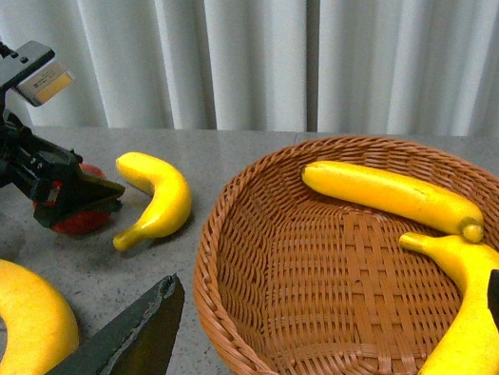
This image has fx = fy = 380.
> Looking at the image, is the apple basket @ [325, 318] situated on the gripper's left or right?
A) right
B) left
A
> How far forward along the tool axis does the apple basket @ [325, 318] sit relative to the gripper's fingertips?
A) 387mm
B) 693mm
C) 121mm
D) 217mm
C
